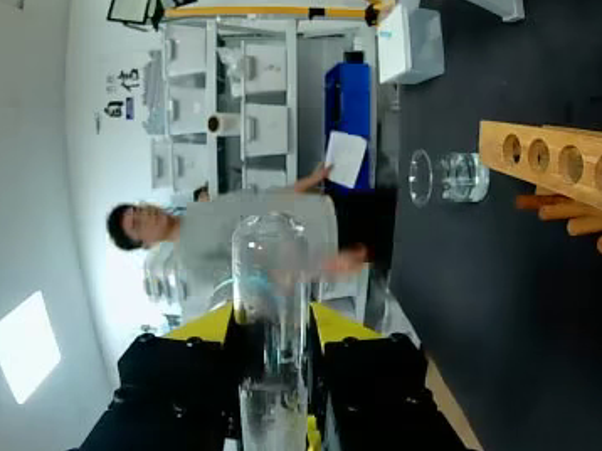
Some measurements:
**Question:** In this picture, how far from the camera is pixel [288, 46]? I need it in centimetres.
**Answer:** 163 cm

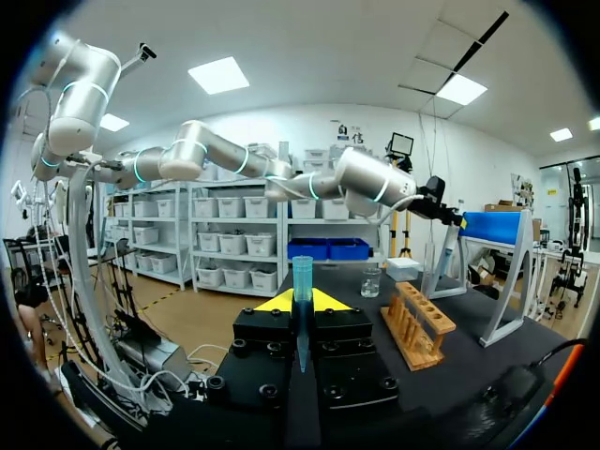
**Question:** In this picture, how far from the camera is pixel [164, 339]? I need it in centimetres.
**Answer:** 72 cm

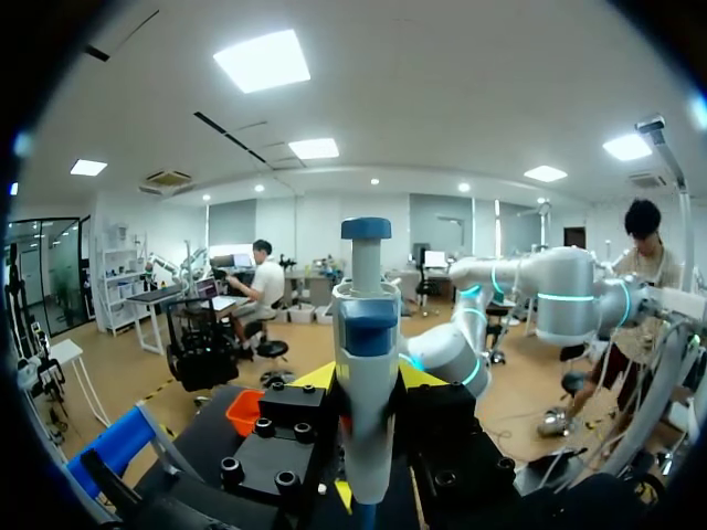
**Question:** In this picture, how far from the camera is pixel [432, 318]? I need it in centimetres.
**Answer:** 409 cm

